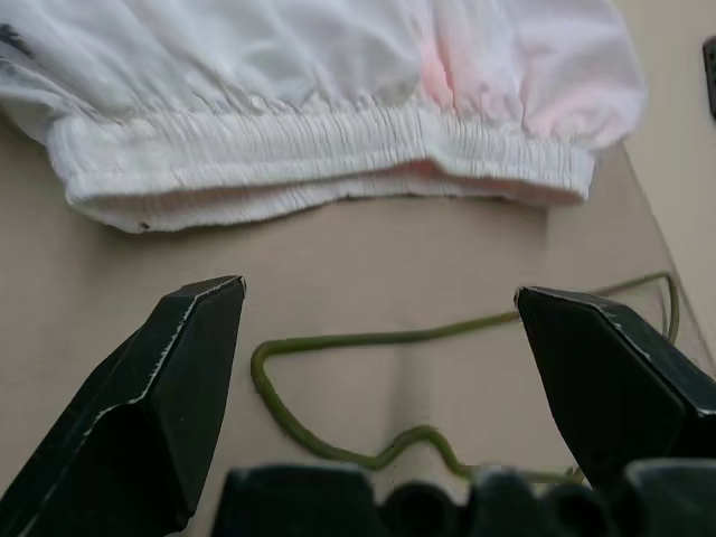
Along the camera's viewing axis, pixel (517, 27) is 24.3 cm out.
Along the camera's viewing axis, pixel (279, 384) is 13.9 cm out.
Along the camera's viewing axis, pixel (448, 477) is 15.6 cm out.
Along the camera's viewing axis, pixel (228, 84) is 14.8 cm out.
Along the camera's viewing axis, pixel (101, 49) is 12.2 cm out.
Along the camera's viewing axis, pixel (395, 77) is 18.6 cm out.
